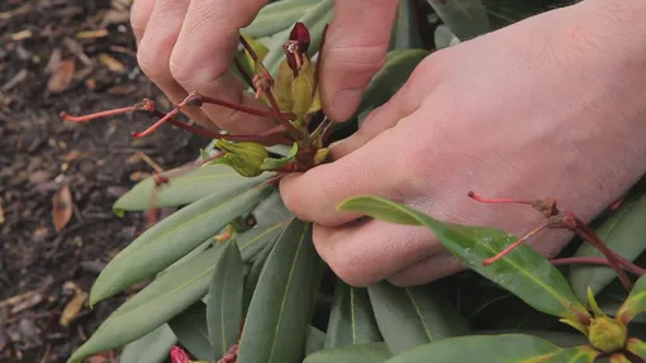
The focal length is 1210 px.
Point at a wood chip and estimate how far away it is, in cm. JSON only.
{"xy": [62, 208], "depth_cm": 99.6}
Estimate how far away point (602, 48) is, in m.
0.47
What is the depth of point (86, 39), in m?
1.15
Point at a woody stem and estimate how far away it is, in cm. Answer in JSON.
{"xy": [603, 249], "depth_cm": 44.7}
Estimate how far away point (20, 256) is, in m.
0.97
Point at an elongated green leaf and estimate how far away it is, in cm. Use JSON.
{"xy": [484, 247], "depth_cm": 43.7}
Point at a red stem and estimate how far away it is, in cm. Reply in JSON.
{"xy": [237, 108], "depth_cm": 50.3}
